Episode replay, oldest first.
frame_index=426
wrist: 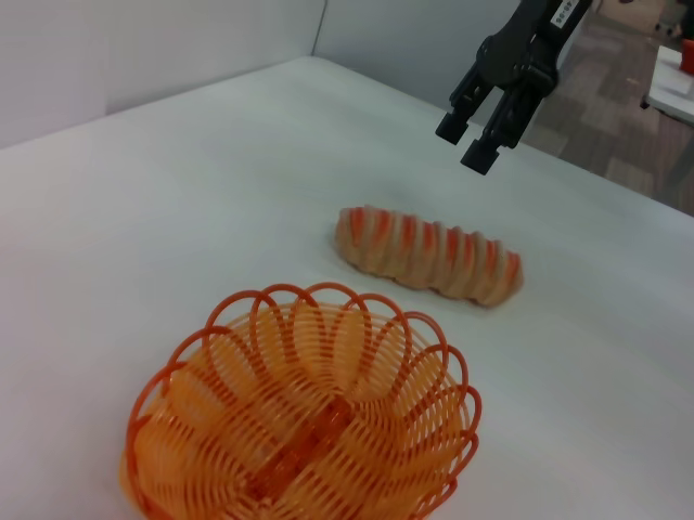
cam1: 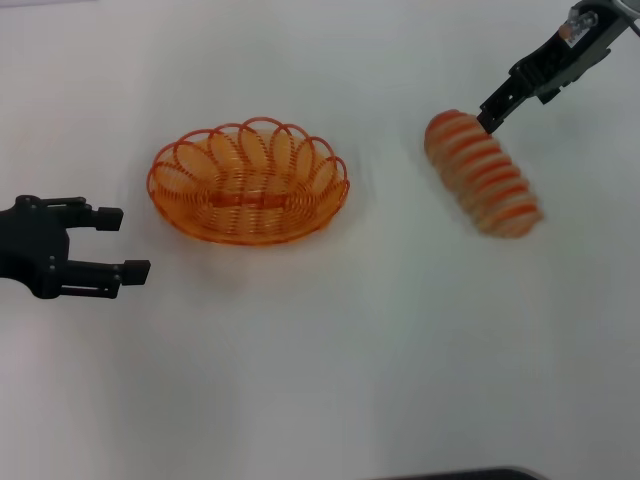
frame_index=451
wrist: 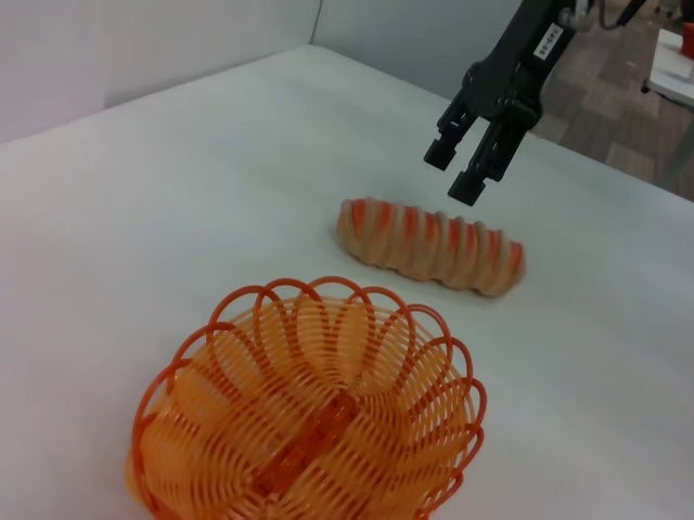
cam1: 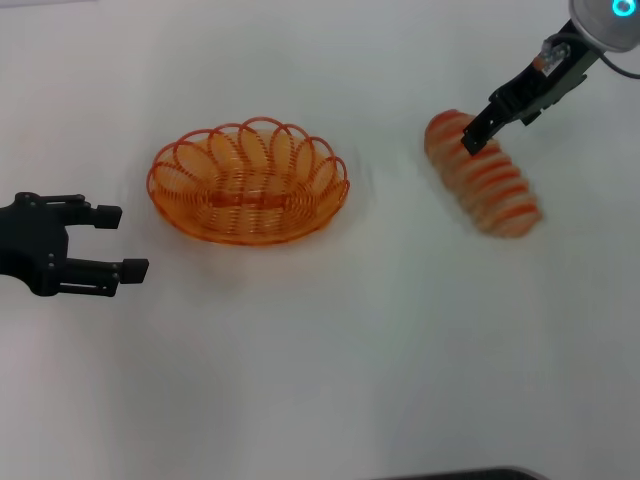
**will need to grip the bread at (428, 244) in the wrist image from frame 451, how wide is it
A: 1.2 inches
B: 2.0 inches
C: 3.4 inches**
B

